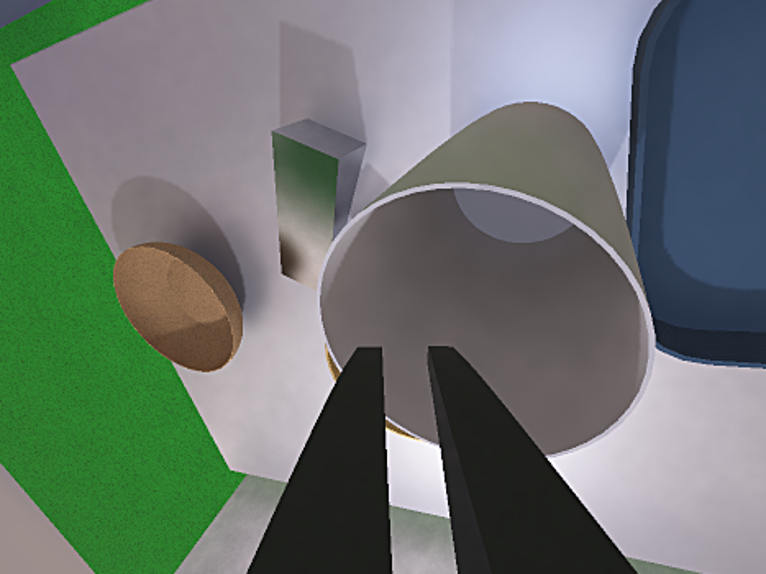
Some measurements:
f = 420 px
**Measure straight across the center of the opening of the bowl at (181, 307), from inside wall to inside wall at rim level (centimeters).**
17.1 cm.

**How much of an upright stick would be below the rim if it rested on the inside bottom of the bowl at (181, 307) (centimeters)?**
4.7 cm.

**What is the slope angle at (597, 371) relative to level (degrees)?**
90°.

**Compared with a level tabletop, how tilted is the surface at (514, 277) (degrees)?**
88°.

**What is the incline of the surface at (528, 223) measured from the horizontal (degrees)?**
0°.

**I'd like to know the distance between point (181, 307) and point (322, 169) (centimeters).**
34.1 cm.

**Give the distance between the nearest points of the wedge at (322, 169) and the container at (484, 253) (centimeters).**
7.3 cm.

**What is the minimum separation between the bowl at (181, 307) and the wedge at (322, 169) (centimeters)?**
6.0 cm.

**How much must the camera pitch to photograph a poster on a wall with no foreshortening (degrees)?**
52°.

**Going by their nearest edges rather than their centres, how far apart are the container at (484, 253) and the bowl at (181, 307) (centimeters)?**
26.2 cm.

